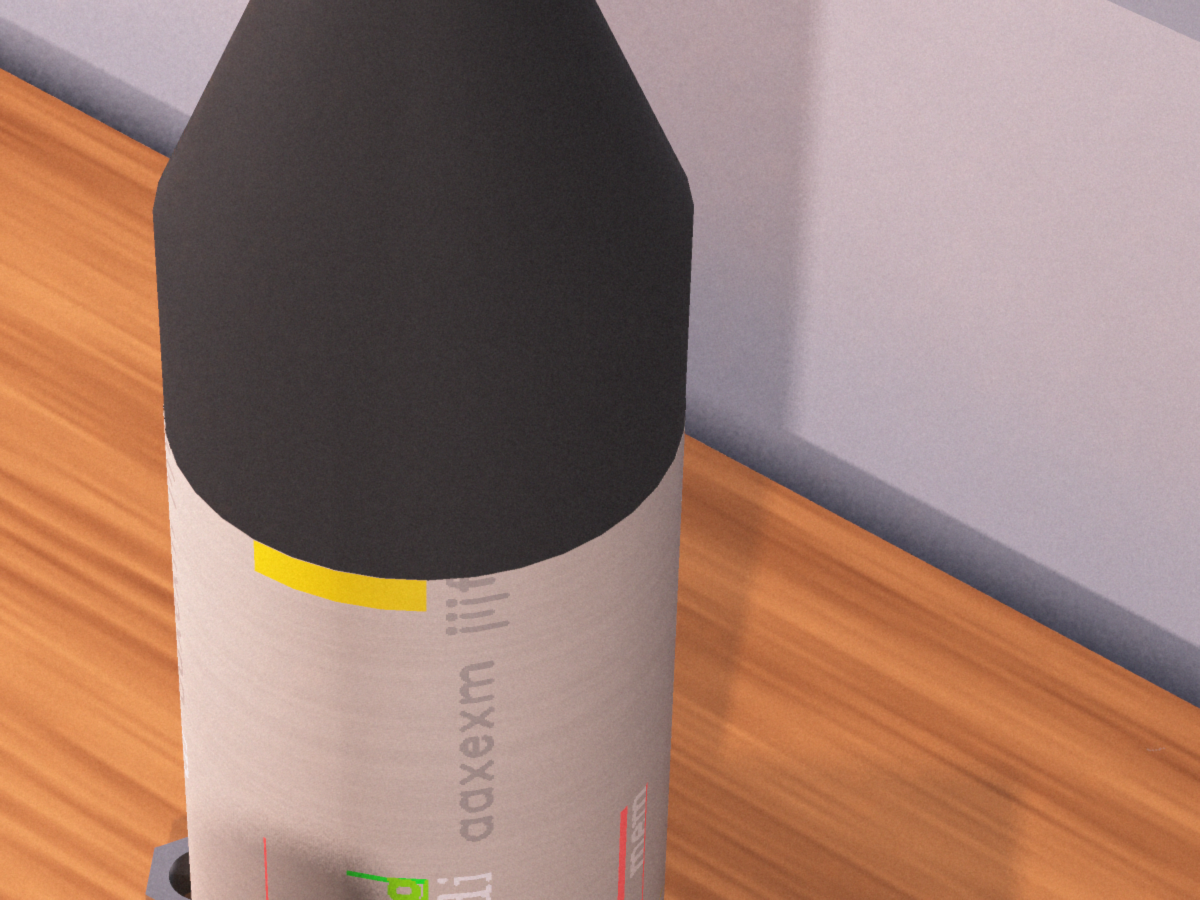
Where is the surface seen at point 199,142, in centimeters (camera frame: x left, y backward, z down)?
(5.5, -60.5, -4.2)

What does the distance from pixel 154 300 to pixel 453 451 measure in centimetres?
30.7

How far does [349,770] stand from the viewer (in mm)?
642

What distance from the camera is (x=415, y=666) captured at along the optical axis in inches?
24.66

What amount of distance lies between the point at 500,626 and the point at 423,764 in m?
0.028

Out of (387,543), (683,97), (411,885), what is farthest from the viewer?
(683,97)

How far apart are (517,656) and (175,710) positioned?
0.192 meters

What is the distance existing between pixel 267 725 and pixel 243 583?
1.03 inches

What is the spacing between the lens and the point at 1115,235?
819 millimetres

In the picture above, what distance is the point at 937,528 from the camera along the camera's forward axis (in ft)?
2.933

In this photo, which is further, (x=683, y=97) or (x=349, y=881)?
(x=683, y=97)

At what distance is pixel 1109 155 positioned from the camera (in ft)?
2.654

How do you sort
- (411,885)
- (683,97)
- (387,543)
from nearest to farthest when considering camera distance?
(387,543) < (411,885) < (683,97)

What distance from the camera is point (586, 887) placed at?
0.670m

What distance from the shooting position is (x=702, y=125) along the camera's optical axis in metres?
0.877

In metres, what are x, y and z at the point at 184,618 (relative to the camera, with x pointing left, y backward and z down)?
(0.061, -0.653, 0.025)

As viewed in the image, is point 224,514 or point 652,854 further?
point 652,854

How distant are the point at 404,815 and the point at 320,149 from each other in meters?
0.112

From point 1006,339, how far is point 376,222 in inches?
11.33

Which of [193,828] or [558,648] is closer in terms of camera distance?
[558,648]

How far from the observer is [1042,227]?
32.67 inches

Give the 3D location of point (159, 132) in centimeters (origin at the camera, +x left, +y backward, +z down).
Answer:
(9.9, -99.6, -7.2)

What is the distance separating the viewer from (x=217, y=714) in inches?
25.74
